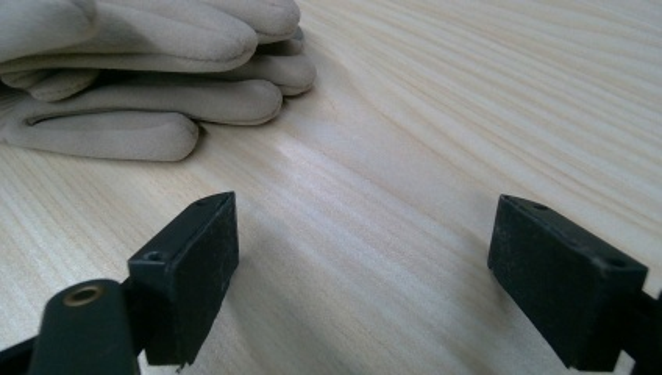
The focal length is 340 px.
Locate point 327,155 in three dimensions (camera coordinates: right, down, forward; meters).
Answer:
(-0.001, -0.012, 0.125)

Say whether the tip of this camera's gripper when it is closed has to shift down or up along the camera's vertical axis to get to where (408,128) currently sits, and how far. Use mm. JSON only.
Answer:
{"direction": "up", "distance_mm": 29}

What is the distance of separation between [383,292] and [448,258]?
24mm

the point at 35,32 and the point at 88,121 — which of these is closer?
the point at 35,32

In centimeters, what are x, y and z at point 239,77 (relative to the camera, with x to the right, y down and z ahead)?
(-3.5, -4.2, 13.0)

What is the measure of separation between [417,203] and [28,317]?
12.2cm

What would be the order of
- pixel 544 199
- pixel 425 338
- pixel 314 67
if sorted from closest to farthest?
pixel 425 338, pixel 544 199, pixel 314 67

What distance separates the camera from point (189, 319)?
0.064m

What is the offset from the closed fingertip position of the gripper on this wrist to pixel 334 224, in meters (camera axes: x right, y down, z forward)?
(-0.007, 0.006, 0.000)

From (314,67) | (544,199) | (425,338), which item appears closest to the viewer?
(425,338)

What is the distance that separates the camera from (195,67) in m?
0.108

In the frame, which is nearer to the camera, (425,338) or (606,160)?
(425,338)

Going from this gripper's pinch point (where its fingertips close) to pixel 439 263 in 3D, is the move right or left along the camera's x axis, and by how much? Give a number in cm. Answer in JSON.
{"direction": "right", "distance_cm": 2.5}

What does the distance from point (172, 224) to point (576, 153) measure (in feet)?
0.453

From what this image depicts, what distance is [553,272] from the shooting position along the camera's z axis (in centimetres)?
6.9

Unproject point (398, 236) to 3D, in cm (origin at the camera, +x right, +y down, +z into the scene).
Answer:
(2.2, 1.6, 11.1)

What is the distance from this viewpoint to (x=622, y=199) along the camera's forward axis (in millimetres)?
117

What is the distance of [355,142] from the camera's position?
128 millimetres

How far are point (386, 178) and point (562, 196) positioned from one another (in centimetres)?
6.2

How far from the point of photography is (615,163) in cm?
12.4

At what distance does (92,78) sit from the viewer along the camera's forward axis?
0.102 meters

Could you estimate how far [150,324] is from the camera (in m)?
0.061

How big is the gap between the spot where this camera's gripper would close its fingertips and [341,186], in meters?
0.011

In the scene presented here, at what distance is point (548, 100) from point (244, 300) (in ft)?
0.457

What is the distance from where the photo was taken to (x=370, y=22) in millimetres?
161

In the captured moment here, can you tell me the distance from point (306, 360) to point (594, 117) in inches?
5.51

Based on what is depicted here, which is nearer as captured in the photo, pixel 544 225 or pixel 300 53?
pixel 544 225
